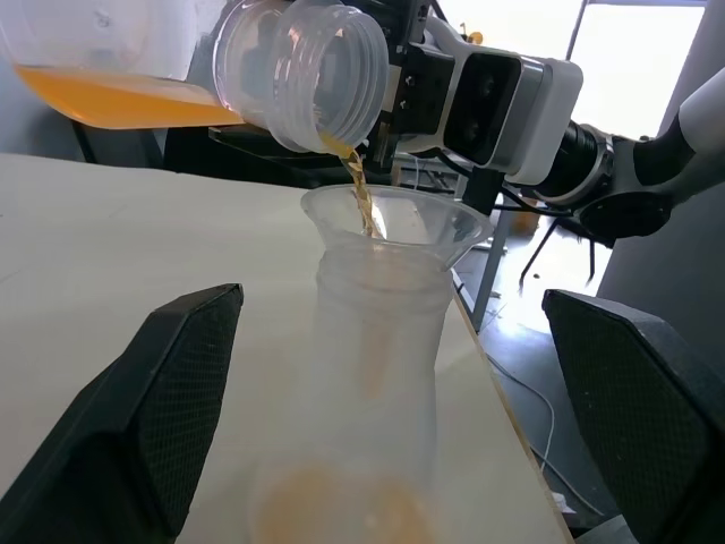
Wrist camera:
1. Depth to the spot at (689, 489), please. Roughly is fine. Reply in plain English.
That's 6 centimeters.
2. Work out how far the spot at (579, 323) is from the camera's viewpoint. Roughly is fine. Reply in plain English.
Close to 9 centimeters.
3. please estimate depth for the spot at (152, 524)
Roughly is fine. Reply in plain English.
Looks like 6 centimeters.
